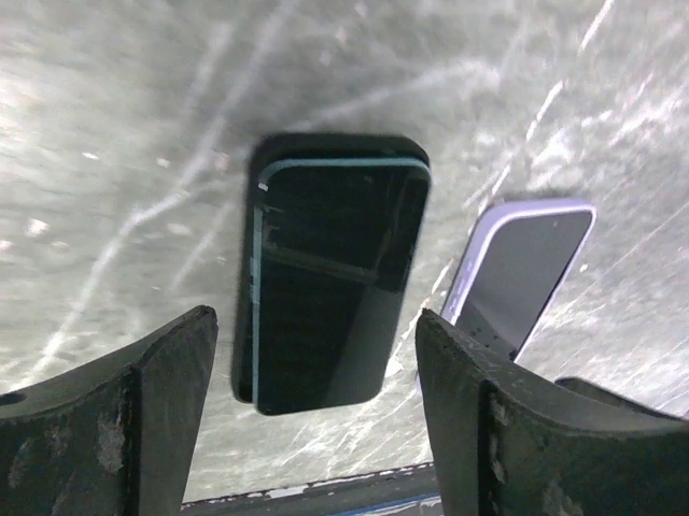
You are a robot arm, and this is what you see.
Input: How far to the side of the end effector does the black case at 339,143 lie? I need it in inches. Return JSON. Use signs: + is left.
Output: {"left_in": -0.3}
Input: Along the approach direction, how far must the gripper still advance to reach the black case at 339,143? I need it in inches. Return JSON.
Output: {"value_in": 2.5}
